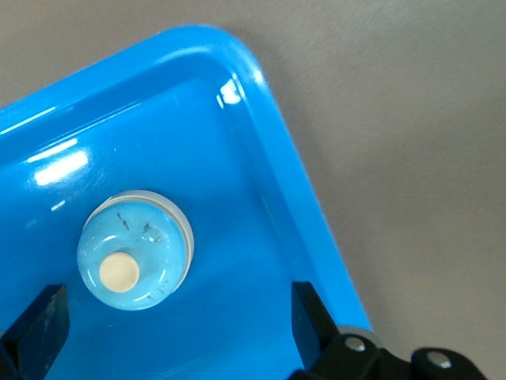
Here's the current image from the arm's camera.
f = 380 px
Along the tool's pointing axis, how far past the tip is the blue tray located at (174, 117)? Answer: 6.7 cm.
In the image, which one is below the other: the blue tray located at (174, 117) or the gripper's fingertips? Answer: The gripper's fingertips.
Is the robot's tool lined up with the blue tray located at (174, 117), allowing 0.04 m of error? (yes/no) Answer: No.
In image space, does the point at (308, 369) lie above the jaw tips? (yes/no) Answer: No.
